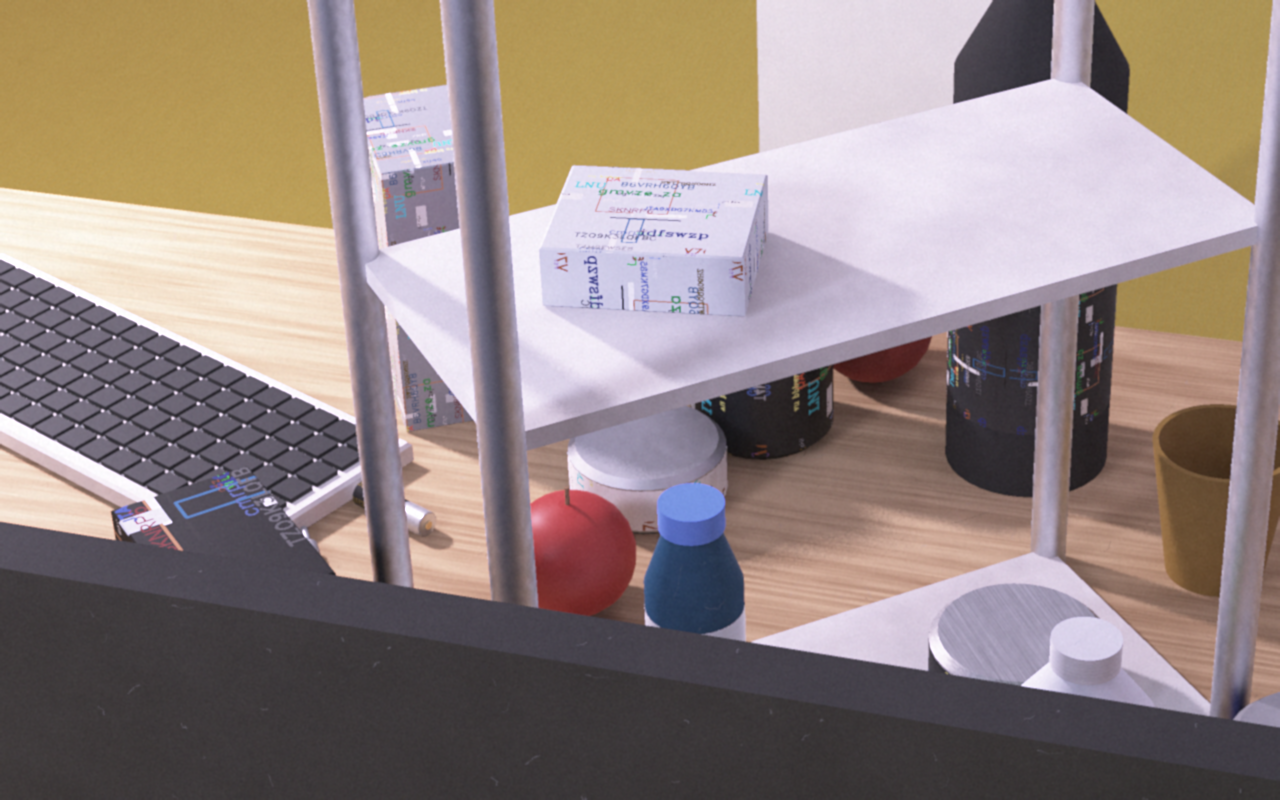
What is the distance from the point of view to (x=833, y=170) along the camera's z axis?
1.217 metres

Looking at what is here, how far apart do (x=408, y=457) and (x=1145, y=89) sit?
8.670 ft

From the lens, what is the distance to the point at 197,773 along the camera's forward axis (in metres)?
0.773

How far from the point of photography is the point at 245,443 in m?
1.531

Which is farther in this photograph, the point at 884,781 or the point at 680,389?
the point at 680,389

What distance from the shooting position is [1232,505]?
1237 mm

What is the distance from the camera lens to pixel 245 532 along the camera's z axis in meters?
1.204

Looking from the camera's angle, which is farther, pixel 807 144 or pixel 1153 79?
pixel 1153 79

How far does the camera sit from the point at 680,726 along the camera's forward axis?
0.708 m

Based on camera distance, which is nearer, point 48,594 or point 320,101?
point 48,594

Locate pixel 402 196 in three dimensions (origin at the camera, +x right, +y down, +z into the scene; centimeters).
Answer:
(-12.7, -10.9, 148.6)

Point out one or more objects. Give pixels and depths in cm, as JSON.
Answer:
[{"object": "keyboard", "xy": [156, 406], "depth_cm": 157.2}, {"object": "box", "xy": [655, 241], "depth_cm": 111.3}]

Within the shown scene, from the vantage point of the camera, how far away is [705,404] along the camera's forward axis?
1.519m

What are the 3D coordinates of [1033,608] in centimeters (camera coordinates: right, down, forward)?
(18.9, 10.0, 133.1)

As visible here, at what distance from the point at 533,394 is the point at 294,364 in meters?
0.583

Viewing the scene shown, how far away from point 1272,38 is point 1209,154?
275.4cm

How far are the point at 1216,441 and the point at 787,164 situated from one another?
327mm

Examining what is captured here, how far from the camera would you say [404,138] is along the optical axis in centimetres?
151.0
